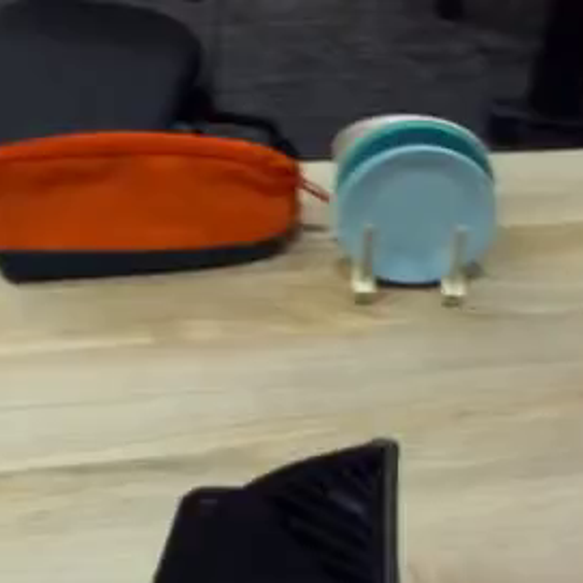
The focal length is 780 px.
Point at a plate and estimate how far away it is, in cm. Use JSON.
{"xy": [418, 192], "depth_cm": 53.9}
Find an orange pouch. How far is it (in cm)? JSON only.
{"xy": [108, 203], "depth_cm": 55.1}
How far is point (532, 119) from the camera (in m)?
1.94
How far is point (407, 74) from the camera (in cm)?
209.3
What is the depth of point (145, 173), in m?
0.54
